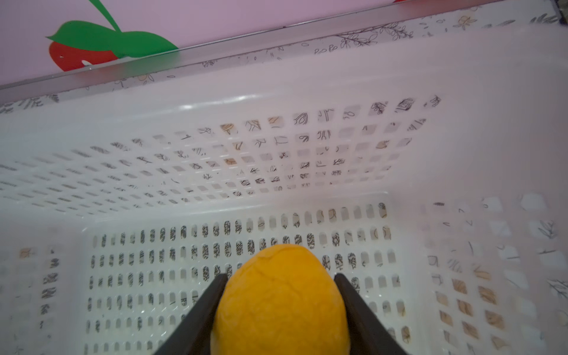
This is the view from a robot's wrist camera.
| viewer distance to the yellow lemon near <281, 301> | 7.0 centimeters |
| viewer distance to the point at <175, 202> | 15.8 centimeters |
| viewer distance to the point at <168, 213> | 17.1 centimeters |
| viewer distance to the point at <285, 65> | 7.3 centimeters |
| viewer distance to the point at <124, 307> | 16.8 centimeters |
| viewer distance to the point at <179, 203> | 15.9 centimeters |
| depth to the point at <474, 11> | 17.7 centimeters |
| depth at the point at <210, 147> | 9.8 centimeters |
